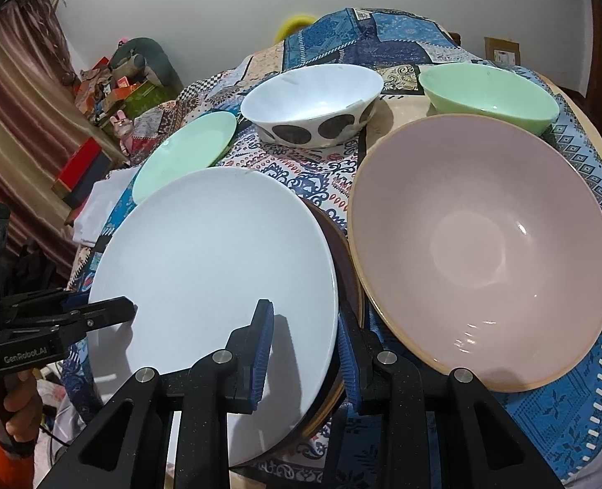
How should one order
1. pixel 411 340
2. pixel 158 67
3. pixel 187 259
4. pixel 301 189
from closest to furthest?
pixel 411 340 → pixel 187 259 → pixel 301 189 → pixel 158 67

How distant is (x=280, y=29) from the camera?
1.089 metres

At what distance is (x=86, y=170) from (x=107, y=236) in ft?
2.830

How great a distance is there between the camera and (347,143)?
0.218m

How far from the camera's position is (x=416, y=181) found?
14.2cm

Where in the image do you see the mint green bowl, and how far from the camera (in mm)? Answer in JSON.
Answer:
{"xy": [491, 92], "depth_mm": 179}

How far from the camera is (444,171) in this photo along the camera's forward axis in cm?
14.1

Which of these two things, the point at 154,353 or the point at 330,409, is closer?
the point at 330,409

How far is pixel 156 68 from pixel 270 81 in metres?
1.574

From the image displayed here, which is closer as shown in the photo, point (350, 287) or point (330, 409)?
point (330, 409)

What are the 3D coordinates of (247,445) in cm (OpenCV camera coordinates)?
(-2.3, 8.4, 8.2)

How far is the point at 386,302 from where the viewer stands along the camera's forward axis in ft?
0.313

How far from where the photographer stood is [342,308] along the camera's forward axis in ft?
0.344

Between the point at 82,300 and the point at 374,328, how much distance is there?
0.224 m

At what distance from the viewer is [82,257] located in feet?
2.029

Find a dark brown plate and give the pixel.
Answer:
(341, 270)

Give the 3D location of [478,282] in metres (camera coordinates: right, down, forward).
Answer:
(0.101, 0.021, 0.120)

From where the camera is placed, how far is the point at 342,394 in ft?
0.326

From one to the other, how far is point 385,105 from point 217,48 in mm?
1578
